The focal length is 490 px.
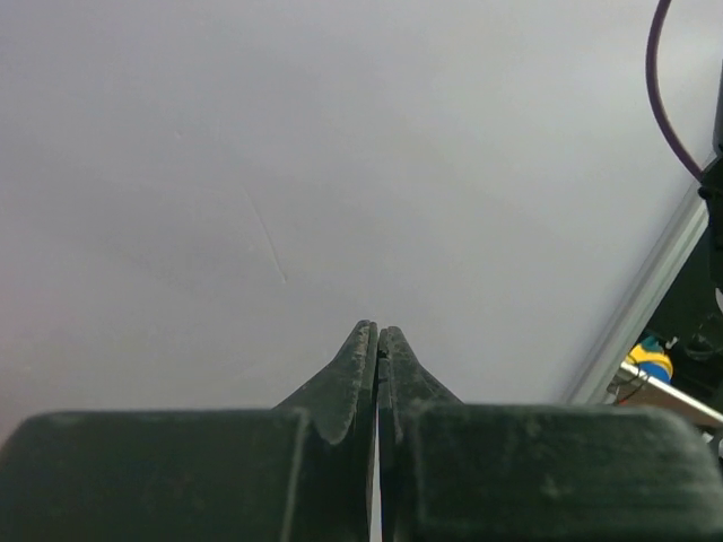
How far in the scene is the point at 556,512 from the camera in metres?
0.029

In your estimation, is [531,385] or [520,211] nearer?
[520,211]

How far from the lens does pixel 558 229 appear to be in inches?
22.30

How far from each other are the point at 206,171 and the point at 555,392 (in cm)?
50.3

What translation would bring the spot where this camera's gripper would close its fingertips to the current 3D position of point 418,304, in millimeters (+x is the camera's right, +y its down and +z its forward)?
(60, 18, 396)

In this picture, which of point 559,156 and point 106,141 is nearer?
point 106,141

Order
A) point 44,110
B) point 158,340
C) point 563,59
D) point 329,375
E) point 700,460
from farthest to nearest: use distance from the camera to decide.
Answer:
point 563,59 > point 158,340 > point 44,110 > point 329,375 > point 700,460

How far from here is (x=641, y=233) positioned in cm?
60.0

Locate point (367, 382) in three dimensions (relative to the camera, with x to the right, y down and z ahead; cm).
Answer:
(0.1, 2.2, 9.4)

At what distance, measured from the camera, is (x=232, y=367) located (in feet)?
1.664

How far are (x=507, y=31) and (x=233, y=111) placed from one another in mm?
287

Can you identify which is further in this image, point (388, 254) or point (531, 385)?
point (531, 385)

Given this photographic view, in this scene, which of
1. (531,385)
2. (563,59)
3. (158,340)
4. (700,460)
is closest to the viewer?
(700,460)

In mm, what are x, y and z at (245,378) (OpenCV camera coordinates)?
(-120, 113, 514)

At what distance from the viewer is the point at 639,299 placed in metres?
0.597

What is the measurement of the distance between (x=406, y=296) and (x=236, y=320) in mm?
181

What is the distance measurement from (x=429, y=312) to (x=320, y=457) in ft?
1.690

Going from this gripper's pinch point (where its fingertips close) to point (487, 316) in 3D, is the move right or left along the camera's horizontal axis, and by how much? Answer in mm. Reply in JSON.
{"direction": "right", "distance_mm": 145}

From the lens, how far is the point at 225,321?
493 mm

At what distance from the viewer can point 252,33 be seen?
0.434m

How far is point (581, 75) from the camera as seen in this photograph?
0.521 m

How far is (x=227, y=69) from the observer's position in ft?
1.431

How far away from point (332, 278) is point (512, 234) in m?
0.212

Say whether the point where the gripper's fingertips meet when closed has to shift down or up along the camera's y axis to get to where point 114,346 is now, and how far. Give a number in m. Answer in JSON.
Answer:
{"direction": "down", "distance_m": 0.052}

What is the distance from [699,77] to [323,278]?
503 millimetres

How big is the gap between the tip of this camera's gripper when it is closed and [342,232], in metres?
0.358

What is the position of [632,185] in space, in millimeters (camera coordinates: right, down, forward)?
(330, -104, 577)
